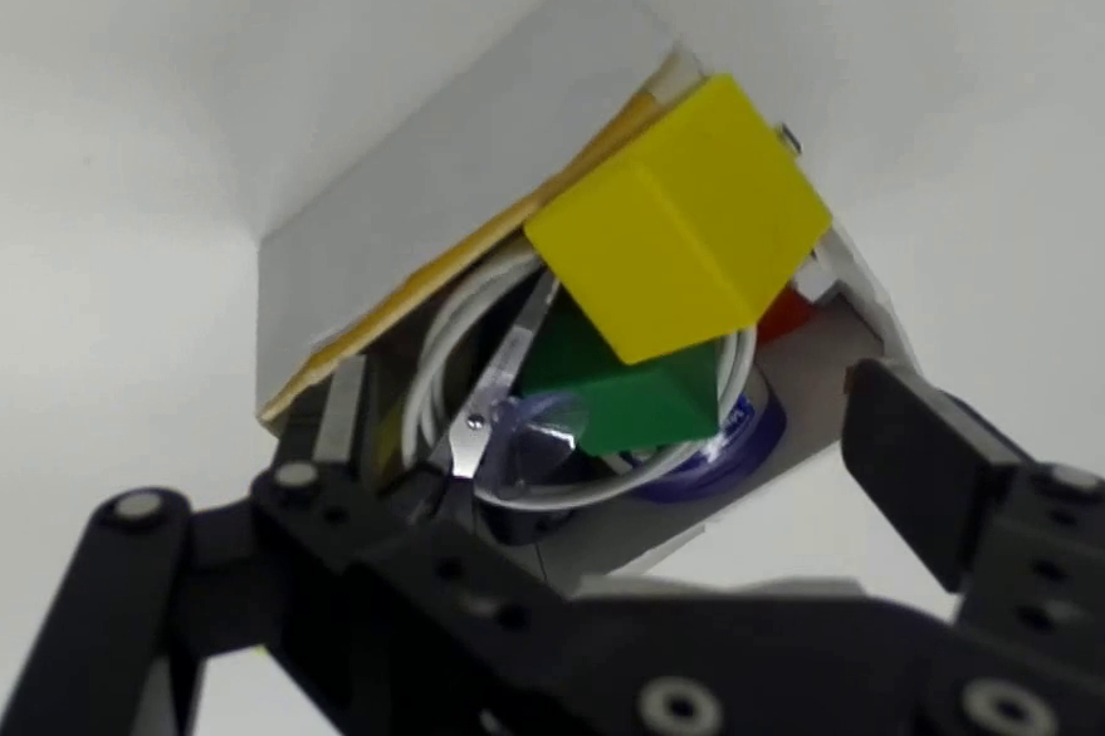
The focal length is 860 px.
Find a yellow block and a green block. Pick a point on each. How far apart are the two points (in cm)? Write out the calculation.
Yellow block: at (678, 221), depth ≈ 20.1 cm
Green block: at (634, 398), depth ≈ 27.6 cm
Difference across the image ≈ 5.2 cm
Depth difference = 27.6 - 20.1 = 7.5 cm
Total distance = √(difference across the image² + depth difference²) = √(5.2² + 7.5²) = 9.1 cm
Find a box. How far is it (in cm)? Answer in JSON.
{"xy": [451, 177], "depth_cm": 28.0}
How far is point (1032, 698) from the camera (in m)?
0.070
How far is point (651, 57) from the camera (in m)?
0.234
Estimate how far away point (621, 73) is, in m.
0.243
